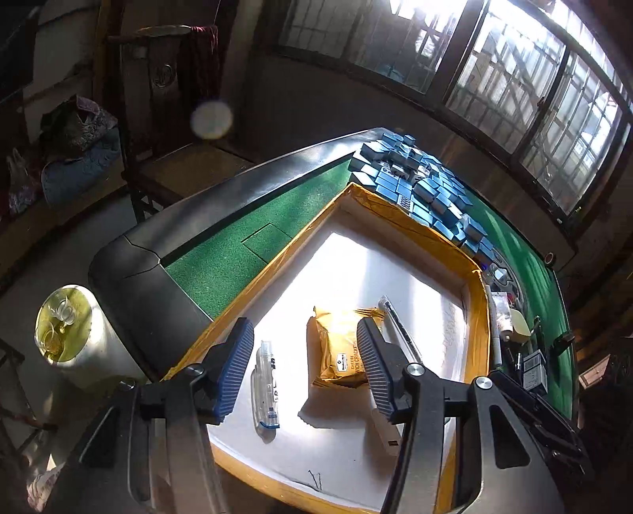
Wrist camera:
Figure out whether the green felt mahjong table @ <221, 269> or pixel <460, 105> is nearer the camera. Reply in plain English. Of the green felt mahjong table @ <221, 269> and pixel <460, 105>, the one nearer the lens is the green felt mahjong table @ <221, 269>.
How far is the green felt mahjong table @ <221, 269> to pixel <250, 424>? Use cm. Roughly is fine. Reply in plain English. The estimated distance from pixel <250, 424> to the green felt mahjong table @ <221, 269> is 14 centimeters.
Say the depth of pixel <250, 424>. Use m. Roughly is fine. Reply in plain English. The camera sees pixel <250, 424> at a depth of 0.14 meters.
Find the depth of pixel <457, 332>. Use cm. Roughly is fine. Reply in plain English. The estimated depth of pixel <457, 332> from the camera is 24 centimeters.
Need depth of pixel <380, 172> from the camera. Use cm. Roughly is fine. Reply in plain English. Measured from the camera, pixel <380, 172> is 41 centimeters away.
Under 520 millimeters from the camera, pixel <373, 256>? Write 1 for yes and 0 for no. 1
